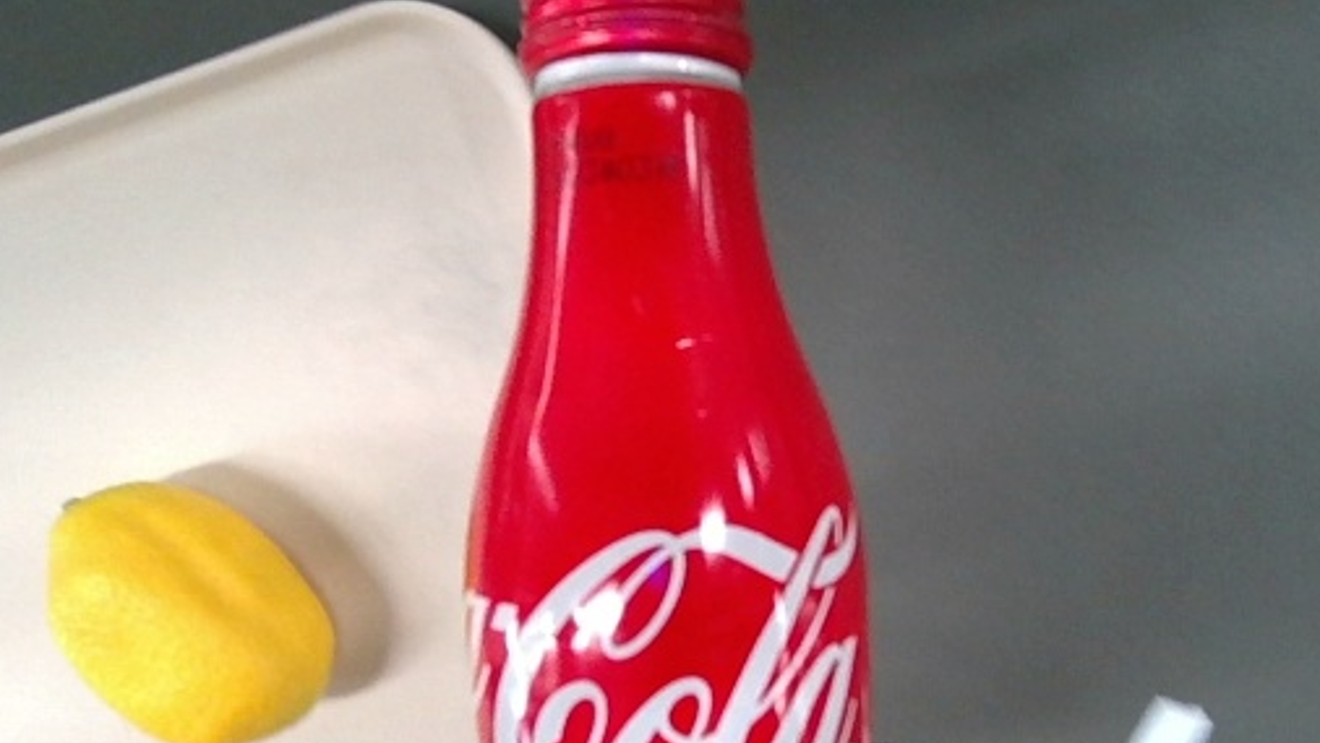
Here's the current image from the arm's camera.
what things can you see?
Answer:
a red coca-cola bottle, a lemon, a cream tray, and a bit of something white
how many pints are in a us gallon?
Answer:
there are 8 pints in a us gallon.
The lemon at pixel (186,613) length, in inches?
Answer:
I'd guess 3.2 inches.
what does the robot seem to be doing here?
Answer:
it looks like it's moving items on or off a tray.
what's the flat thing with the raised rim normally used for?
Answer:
holding or carrying things
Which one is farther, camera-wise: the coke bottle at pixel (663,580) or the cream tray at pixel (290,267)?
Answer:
The cream tray lies farther out.
